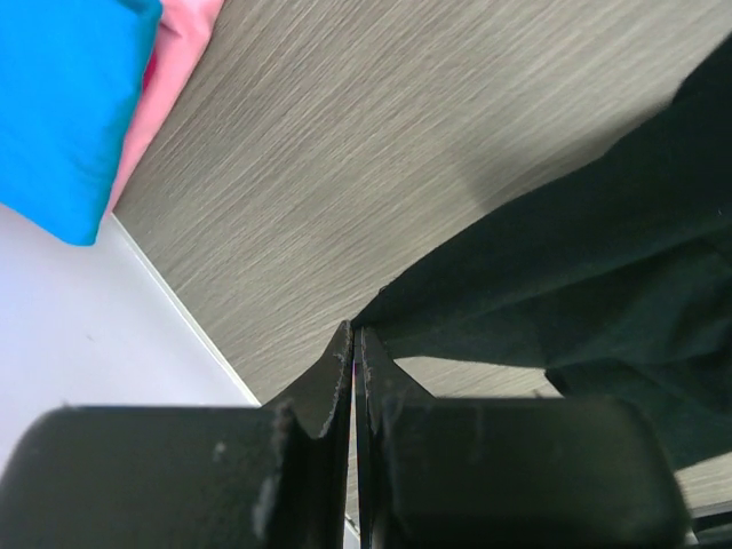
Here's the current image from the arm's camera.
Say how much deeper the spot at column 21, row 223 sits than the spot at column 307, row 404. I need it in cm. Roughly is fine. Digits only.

31

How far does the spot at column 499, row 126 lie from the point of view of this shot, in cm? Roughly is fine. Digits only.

28

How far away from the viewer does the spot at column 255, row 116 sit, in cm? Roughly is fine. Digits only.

33

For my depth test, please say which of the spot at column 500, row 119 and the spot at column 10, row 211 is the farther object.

spot at column 10, row 211

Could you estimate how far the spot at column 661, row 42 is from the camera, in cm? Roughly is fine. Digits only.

24

